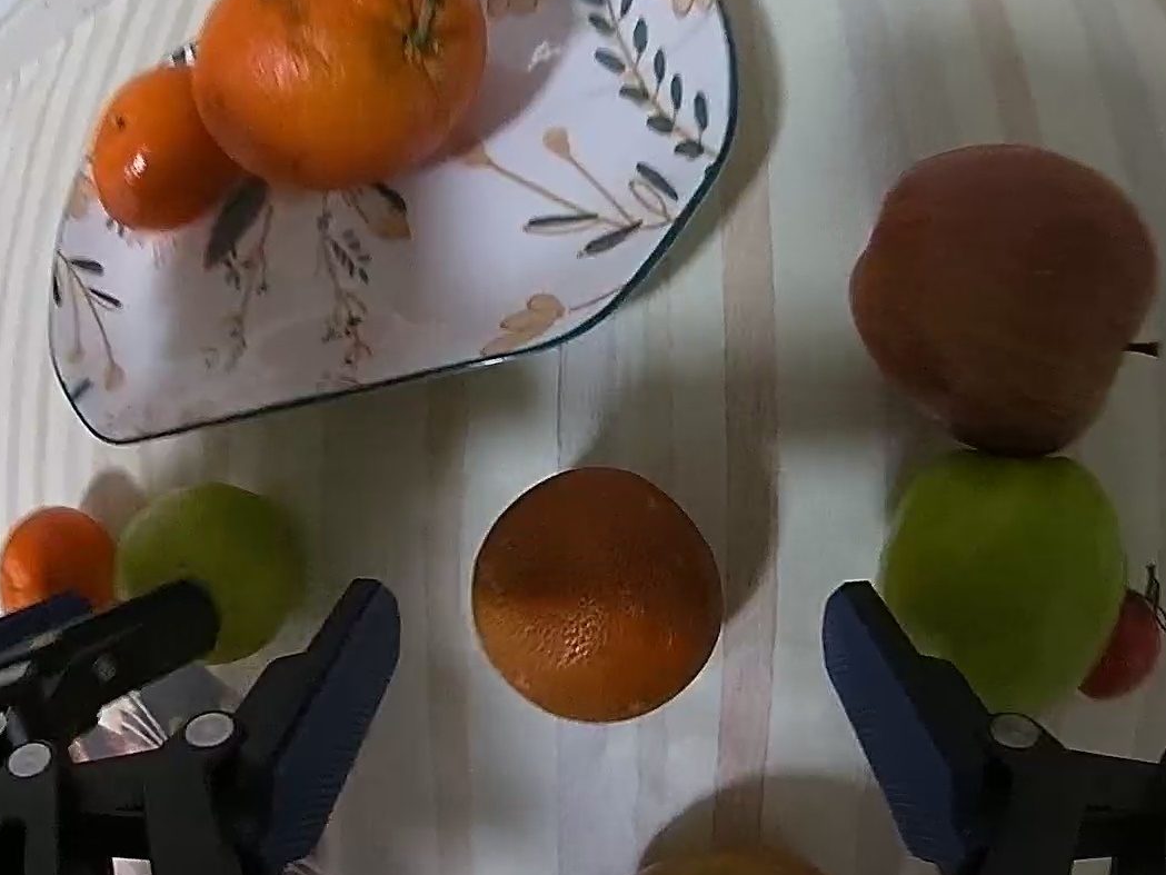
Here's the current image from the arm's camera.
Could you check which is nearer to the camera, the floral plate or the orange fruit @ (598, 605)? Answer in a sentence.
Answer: Pretty sure it's the orange fruit.
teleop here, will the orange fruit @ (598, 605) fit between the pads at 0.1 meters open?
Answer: Yes
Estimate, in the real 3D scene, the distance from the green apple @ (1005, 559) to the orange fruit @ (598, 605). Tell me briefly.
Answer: 0.077 meters or so.
